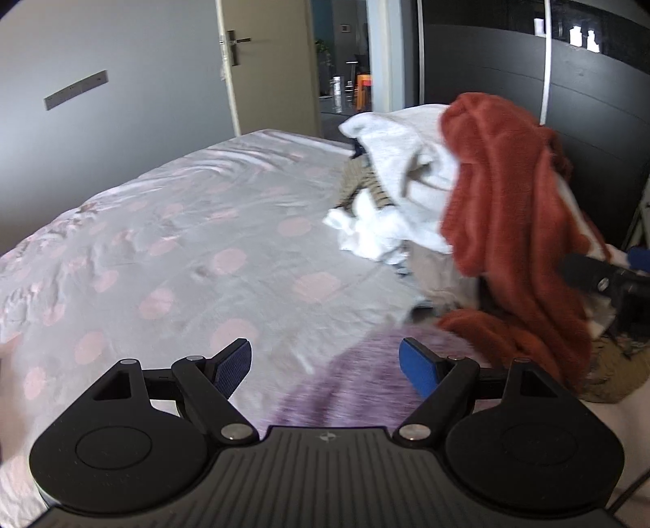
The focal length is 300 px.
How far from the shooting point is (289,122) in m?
1.990

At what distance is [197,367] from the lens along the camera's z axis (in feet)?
0.297

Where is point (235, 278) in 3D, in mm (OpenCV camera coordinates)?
(-150, 7, 492)

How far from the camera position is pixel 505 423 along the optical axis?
58 mm

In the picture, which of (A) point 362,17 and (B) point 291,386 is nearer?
(B) point 291,386

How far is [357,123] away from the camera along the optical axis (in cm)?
44.4

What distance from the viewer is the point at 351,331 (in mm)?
396

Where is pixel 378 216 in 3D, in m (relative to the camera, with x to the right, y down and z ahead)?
(0.076, -0.083, 0.435)

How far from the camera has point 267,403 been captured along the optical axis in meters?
0.322

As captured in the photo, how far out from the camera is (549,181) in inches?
8.36

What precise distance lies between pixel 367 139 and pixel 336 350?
309mm

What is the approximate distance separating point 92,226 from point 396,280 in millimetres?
875

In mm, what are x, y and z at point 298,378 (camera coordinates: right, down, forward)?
(-33, 123, 347)

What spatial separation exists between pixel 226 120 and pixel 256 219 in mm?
1522

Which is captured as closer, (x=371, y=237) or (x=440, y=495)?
(x=440, y=495)

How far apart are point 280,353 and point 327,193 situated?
0.445 meters

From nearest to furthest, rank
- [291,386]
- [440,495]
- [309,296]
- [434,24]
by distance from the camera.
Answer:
[440,495] → [291,386] → [309,296] → [434,24]

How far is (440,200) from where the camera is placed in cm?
33.5

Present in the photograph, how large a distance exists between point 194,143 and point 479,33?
180.1 centimetres

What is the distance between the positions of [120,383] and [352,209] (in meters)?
0.479

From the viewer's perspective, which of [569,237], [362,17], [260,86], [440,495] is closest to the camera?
[440,495]

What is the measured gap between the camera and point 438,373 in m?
0.100

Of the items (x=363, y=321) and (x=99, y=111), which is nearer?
(x=363, y=321)
